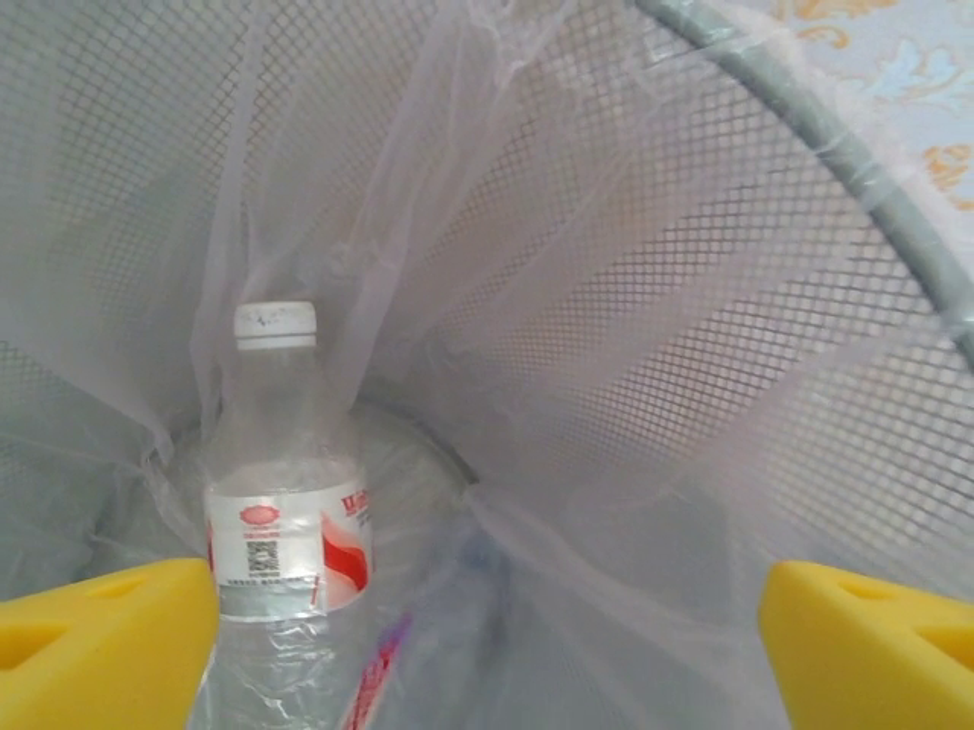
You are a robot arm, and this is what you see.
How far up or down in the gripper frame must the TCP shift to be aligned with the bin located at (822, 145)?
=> 0.059 metres up
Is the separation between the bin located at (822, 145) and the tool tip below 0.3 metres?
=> Yes
